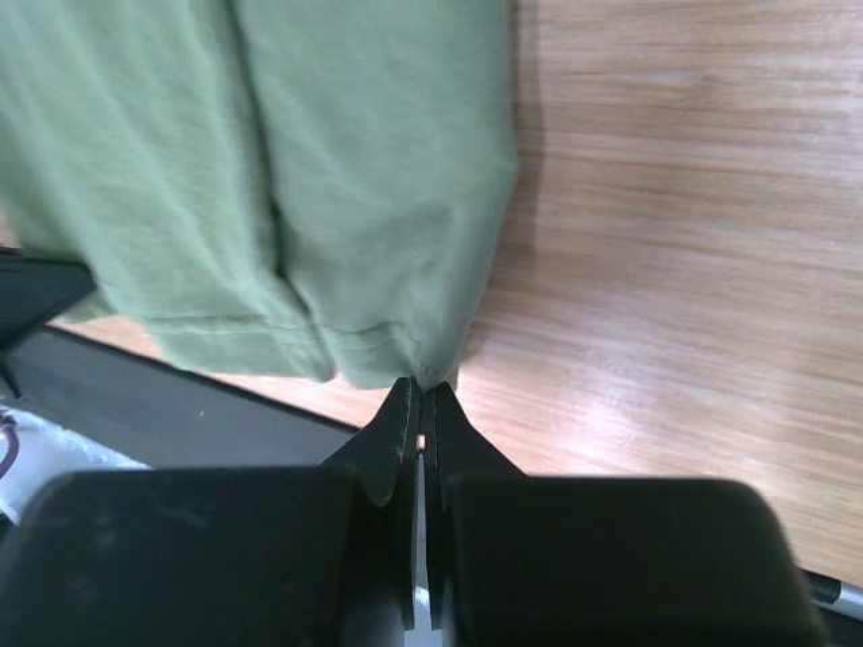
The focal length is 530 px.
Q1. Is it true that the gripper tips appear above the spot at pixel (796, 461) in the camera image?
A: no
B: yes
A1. B

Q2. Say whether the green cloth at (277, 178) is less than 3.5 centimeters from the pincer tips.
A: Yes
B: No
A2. B

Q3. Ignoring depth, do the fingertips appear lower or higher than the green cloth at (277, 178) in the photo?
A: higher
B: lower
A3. B

